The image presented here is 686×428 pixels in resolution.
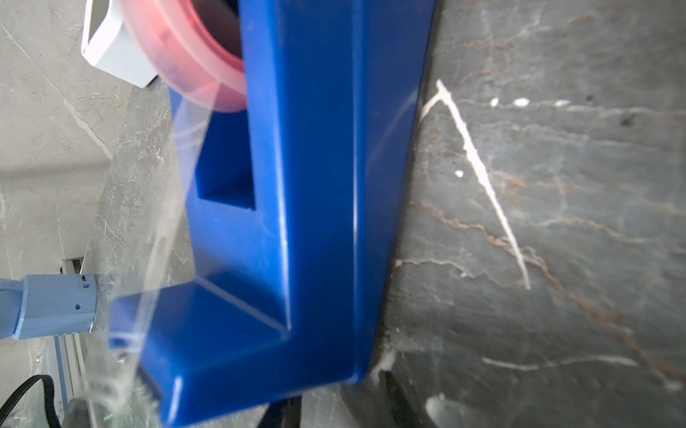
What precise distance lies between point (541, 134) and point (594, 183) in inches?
0.70

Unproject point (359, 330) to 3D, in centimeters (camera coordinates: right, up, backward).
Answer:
(0.5, -3.5, -8.7)

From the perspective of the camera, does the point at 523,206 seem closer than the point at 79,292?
Yes

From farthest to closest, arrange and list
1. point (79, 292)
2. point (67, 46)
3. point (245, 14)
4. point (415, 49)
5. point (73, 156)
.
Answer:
1. point (73, 156)
2. point (67, 46)
3. point (79, 292)
4. point (415, 49)
5. point (245, 14)

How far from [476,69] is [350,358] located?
97 mm

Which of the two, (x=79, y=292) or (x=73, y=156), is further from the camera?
(x=73, y=156)

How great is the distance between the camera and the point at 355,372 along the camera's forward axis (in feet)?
0.291

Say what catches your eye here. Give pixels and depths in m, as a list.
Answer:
- blue tape dispenser [305,192]: 0.069 m

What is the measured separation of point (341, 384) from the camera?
0.104 m

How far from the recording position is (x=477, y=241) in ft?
0.275

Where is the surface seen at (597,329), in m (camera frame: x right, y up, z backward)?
(0.062, -0.026, -0.066)

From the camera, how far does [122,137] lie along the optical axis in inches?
12.01

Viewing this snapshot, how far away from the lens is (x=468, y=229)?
86 millimetres

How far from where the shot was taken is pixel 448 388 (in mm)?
82

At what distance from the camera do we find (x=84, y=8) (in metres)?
0.319

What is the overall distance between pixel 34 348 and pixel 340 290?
1.886 ft

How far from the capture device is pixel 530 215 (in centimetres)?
7.7

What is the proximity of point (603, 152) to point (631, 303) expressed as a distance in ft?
0.115
